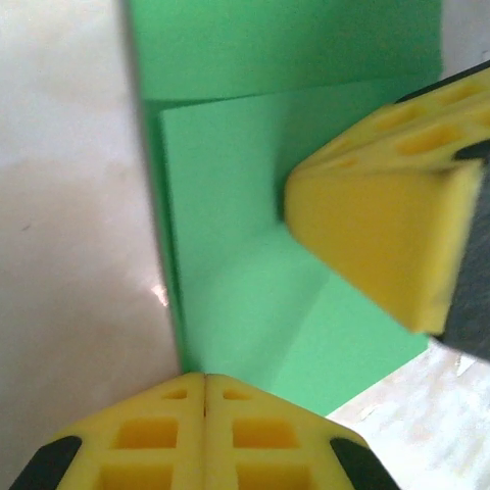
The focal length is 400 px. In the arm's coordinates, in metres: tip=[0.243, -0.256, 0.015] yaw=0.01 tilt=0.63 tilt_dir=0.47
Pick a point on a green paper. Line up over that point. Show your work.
Green paper: at (218, 48)
Where the gripper would land: (200, 391)
Gap right in the image ≈ 0.003 m
Gap up in the image ≈ 0.075 m
Image right, in the arm's axes = (cos(yaw), sin(yaw)) = (cos(0.01), sin(0.01)) = (1.000, 0.010)
Image up, in the arm's axes = (-sin(yaw), cos(yaw)) = (-0.010, 1.000)
Move = gap right · image right + gap up · image up = 0.003 · (1.000, 0.010) + 0.075 · (-0.010, 1.000) = (0.002, 0.075) m
Goal = tip + move = (0.243, -0.256) + (0.002, 0.075) = (0.245, -0.181) m
Distance to move = √(0.002² + 0.075²) = 0.075 m
Lined up to begin with (within 0.02 m)? 0.075 ≥ 0.02, so no
